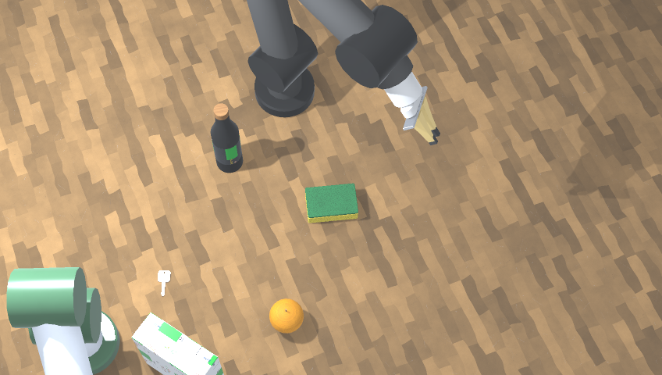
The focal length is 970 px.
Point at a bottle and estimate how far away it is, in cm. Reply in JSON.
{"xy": [226, 141], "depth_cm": 204.0}
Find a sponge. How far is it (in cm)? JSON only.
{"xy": [331, 203], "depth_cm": 210.5}
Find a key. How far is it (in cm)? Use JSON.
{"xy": [163, 279], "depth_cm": 205.7}
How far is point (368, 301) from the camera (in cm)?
204.7
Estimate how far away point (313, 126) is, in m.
2.225
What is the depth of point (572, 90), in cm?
227.7
